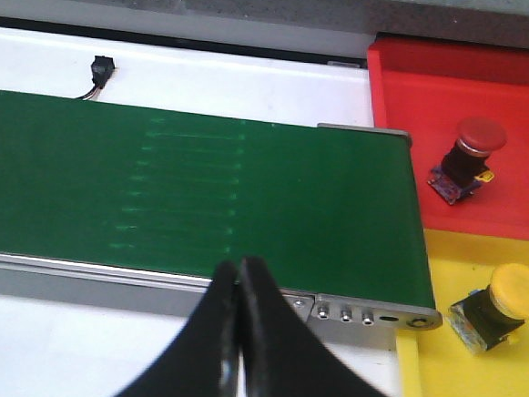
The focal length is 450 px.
<question>How big is the gap between the gripper tips and the yellow tray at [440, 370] (cm)?</question>
<answer>27.5</answer>
<question>For alignment with the red button at [480, 133], is a rightward move of the end effector required? (Y/N)</question>
<answer>Y</answer>
<question>Please say distance from gripper finger tip until the yellow button at [510, 278]. Report lengths in cm.</question>
<answer>25.0</answer>
<question>How far ahead of your fingertips is the red button at [480, 133], counting only the way the gripper faces (cm)?</question>
<answer>25.8</answer>
